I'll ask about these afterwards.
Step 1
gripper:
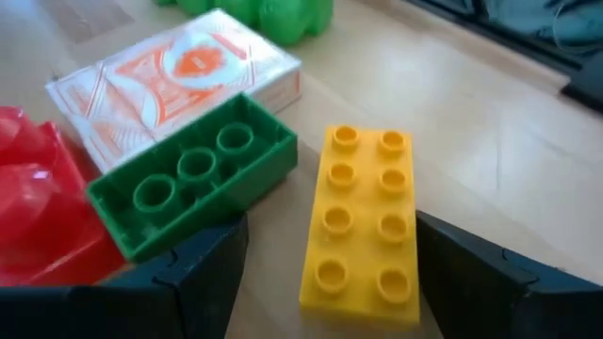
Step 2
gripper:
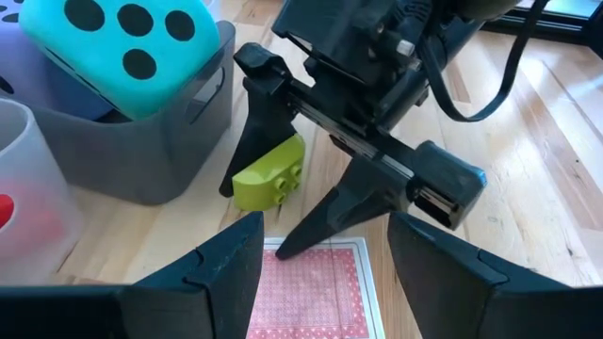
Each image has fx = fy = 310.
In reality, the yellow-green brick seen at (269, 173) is 34 mm wide.
